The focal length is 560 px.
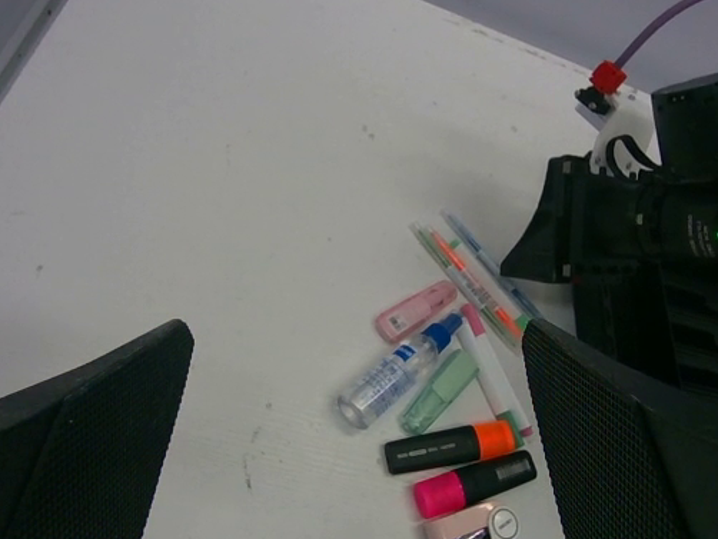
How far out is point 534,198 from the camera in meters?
0.588

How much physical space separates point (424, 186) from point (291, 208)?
0.456 ft

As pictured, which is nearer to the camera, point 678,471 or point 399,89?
point 678,471

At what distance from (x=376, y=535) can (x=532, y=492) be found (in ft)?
0.448

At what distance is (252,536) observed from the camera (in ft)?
1.211

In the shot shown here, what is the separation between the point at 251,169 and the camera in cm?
49.6

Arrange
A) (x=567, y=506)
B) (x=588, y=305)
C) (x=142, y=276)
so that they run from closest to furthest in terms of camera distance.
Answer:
(x=567, y=506), (x=142, y=276), (x=588, y=305)

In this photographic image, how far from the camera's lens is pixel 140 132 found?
480 millimetres

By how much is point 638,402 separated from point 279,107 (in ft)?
1.633

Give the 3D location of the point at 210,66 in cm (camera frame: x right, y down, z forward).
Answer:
(-14.0, -19.3, 53.4)

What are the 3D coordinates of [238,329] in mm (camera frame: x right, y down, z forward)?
(-92, 46, 429)

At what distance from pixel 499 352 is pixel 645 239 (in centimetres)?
16.6

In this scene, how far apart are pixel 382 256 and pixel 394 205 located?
0.191ft

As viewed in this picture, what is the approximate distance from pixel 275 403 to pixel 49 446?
32.8 cm

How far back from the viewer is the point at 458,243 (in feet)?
1.722

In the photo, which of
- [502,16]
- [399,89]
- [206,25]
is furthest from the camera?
[502,16]

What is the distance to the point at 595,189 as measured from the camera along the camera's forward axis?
40.9 centimetres

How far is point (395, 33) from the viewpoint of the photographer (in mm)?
637

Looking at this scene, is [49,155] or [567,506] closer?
[567,506]

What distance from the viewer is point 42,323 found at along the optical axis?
1.278 feet

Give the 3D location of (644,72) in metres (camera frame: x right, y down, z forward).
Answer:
(0.397, -0.274, 0.754)

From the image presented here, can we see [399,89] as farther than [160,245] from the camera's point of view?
Yes

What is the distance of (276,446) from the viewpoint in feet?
1.310
